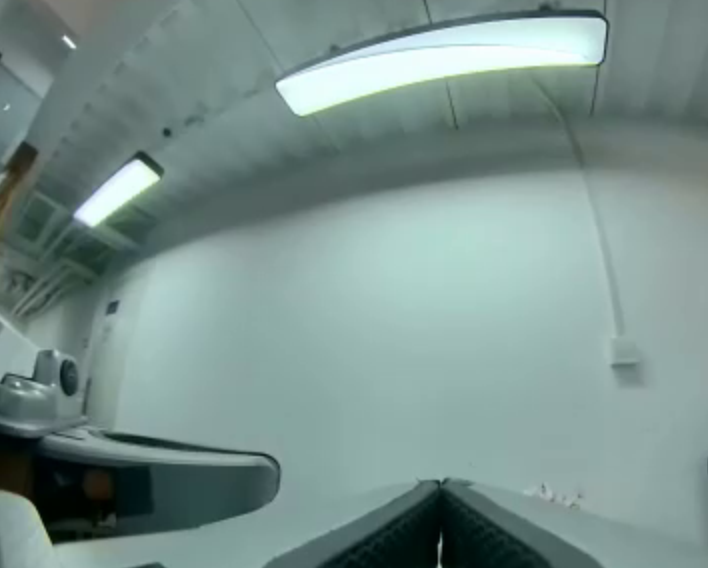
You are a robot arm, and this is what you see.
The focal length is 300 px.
Between point (191, 213) and point (505, 487), the one closer to the camera is point (505, 487).
Point (623, 333) appears at a camera distance of 28 inches.
In the real scene, point (211, 245) and point (623, 333) are separated by 95 inches, point to point.
Point (605, 215) sits 37 inches from the camera.
The z-distance from the camera to point (211, 245) is 85 inches.
